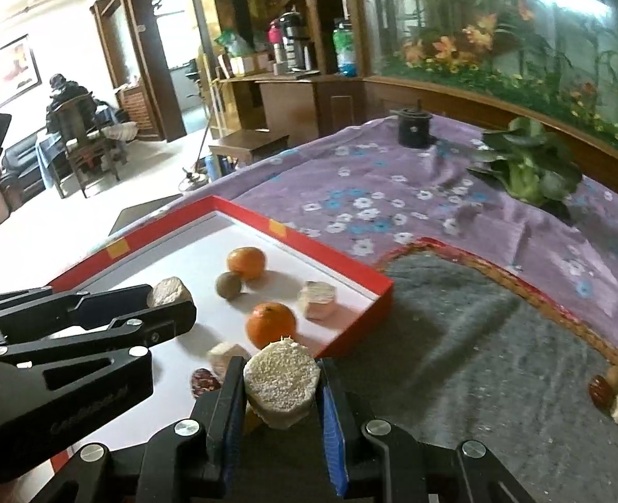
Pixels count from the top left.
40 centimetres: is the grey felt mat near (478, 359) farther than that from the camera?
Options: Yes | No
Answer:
No
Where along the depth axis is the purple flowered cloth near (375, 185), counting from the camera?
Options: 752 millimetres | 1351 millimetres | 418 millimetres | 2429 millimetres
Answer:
418 millimetres
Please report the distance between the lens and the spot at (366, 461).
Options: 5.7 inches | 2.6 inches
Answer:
2.6 inches
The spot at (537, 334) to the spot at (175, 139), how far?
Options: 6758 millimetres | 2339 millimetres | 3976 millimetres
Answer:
3976 millimetres
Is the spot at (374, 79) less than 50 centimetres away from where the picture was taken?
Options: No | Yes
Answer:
No
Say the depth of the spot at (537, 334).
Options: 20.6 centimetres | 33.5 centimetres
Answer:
20.6 centimetres
